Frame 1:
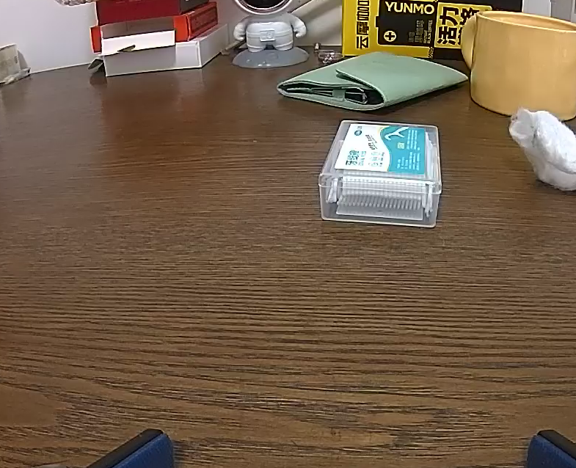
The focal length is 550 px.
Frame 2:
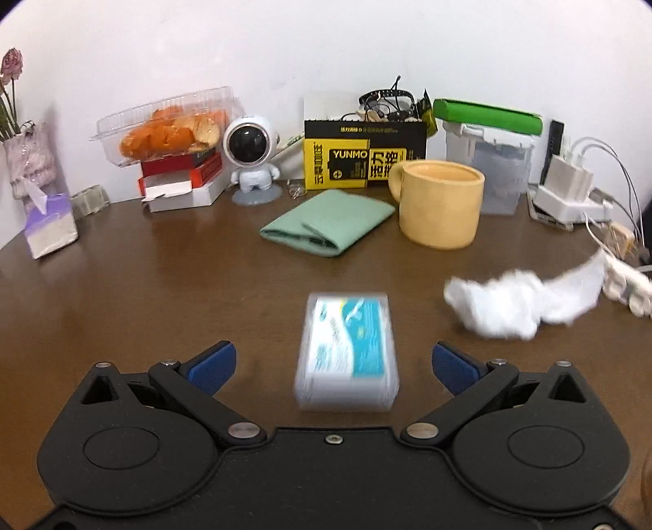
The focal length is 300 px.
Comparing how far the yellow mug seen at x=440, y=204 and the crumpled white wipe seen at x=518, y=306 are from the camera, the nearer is the crumpled white wipe.
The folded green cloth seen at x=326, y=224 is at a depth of 0.311 m.
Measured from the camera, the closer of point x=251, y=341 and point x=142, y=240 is point x=251, y=341.
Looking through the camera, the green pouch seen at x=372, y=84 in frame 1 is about 0.386 m away.
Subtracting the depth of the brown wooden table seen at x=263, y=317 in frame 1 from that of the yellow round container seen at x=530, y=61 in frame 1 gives 0.160 m.
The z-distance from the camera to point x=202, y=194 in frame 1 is 0.295 m.
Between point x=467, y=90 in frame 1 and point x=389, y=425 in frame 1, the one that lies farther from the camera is point x=467, y=90 in frame 1.
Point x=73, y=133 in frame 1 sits 0.417 m from the camera.
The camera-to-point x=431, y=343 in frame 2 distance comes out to 0.205 m.
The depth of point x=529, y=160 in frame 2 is 0.331 m.
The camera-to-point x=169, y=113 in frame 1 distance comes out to 0.432 m.
